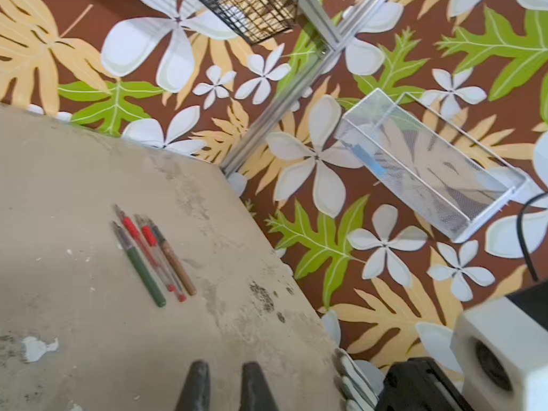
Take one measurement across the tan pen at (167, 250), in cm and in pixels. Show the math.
Actual size: about 11.3 cm
Edge pixels: (151, 224), (195, 295)
Size in the image = sqrt((195 - 151)^2 + (295 - 224)^2) = 84 px
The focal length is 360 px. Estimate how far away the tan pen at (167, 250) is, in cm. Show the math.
Depth = focal length * actual size / size in the image = 360 * 11.3 / 84 = 48.4 cm
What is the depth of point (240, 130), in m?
0.903
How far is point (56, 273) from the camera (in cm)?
36.7
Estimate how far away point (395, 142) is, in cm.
72.9
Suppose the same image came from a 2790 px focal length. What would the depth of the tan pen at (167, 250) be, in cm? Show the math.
Depth = focal length * actual size / size in the image = 2790 * 11.3 / 84 = 375.3 cm
